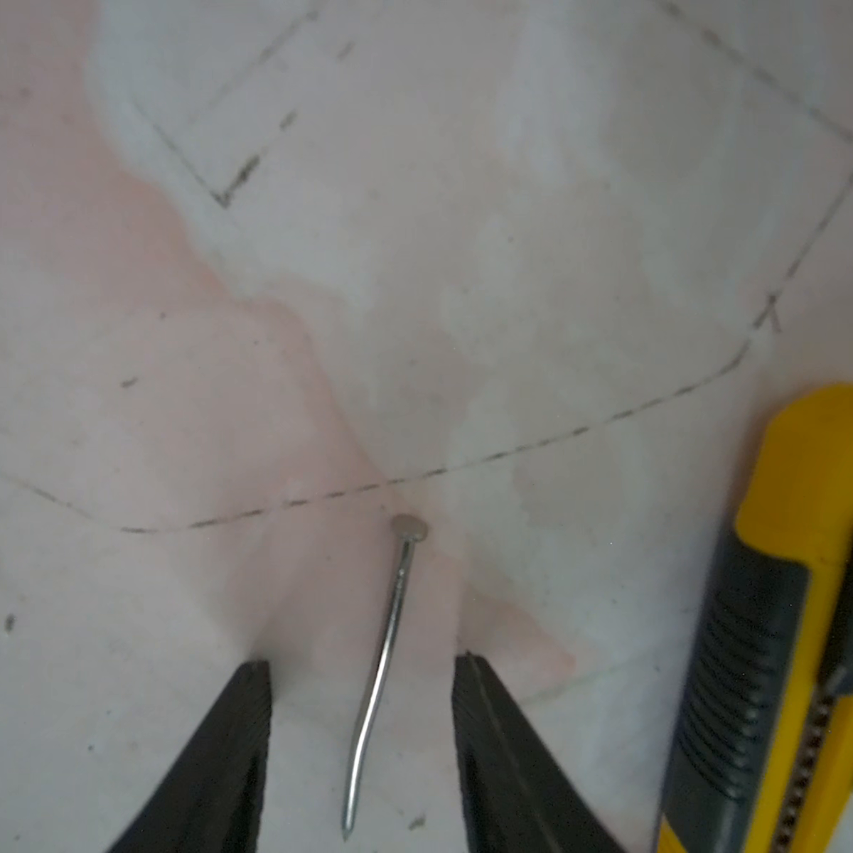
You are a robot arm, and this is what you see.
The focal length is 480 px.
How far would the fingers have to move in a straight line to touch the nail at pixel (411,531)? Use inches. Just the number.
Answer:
1.4
